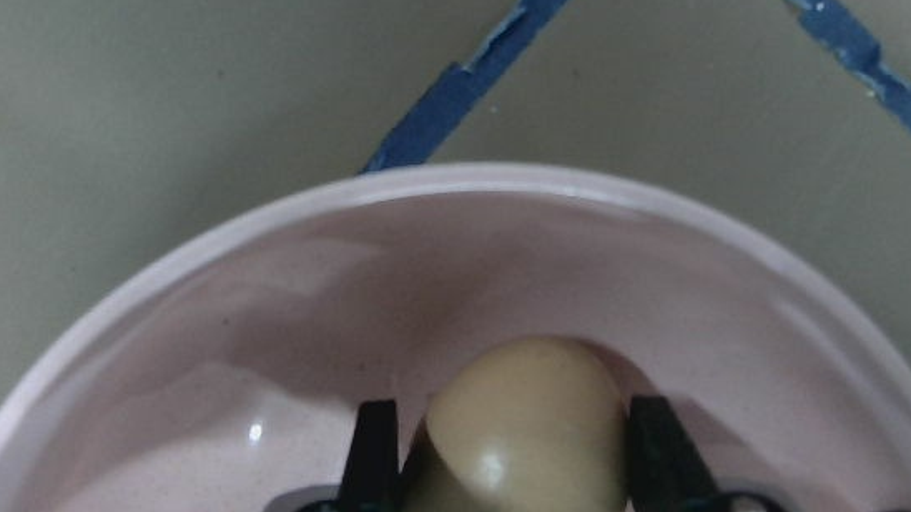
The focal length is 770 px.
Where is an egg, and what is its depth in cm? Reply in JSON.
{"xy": [516, 462], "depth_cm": 13.8}
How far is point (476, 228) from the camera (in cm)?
15.8
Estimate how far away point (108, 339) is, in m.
0.159
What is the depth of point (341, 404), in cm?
16.3
